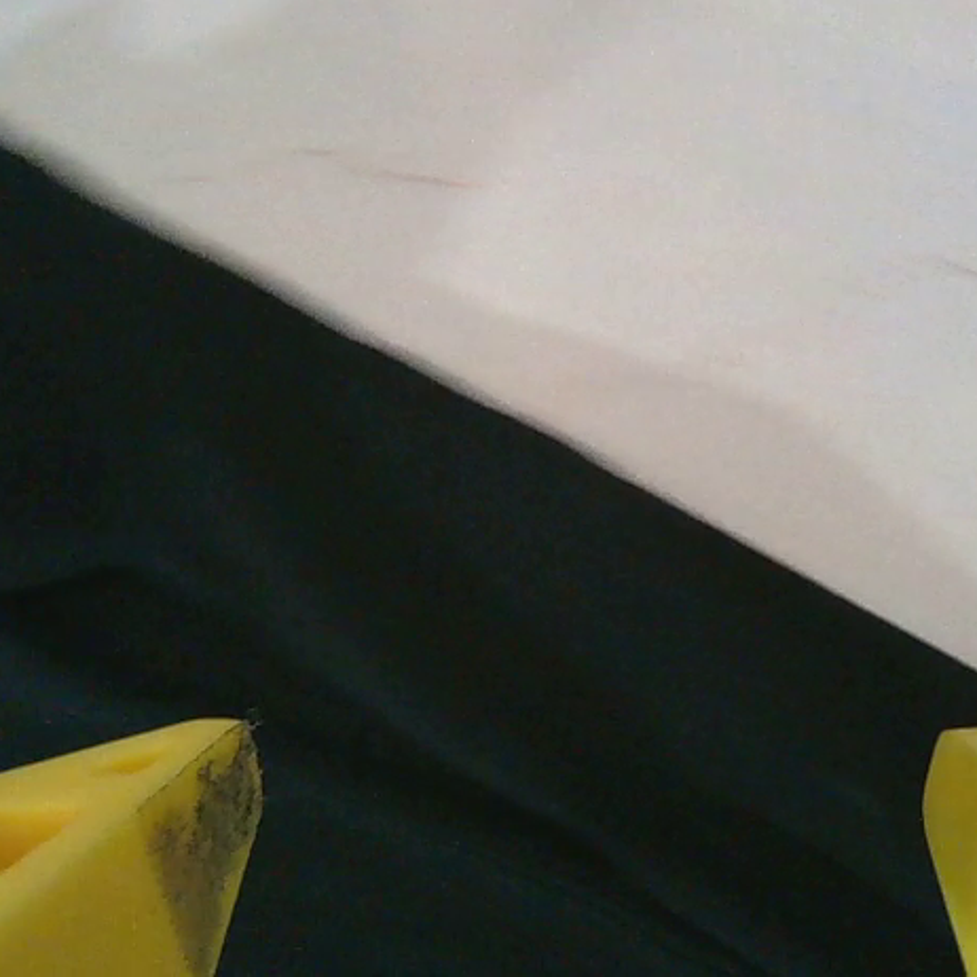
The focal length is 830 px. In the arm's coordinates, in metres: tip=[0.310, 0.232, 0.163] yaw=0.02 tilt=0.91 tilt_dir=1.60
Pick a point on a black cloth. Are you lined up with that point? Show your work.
Black cloth: at (574, 739)
Going straight down, the gripper lands at: (600, 821)
Error right in the picture ≈ -0.008 m
Error up in the picture ≈ 0.021 m
Picture right, in the arm's axes = (cos(yaw), sin(yaw)) = (cos(0.02), sin(0.02)) = (1.000, 0.020)
Picture up, in the arm's axes = (-sin(yaw), cos(yaw)) = (-0.020, 1.000)
Move = error right · picture right + error up · picture up = -0.008 · (1.000, 0.020) + 0.021 · (-0.020, 1.000) = (-0.008, 0.021) m
Goal = tip + move = (0.310, 0.232) + (-0.008, 0.021) = (0.302, 0.253) m
Length of the move = √((-0.008)² + 0.021²) = 0.022 m
Lined up (within 0.02 m)? 0.022 ≥ 0.02, so no
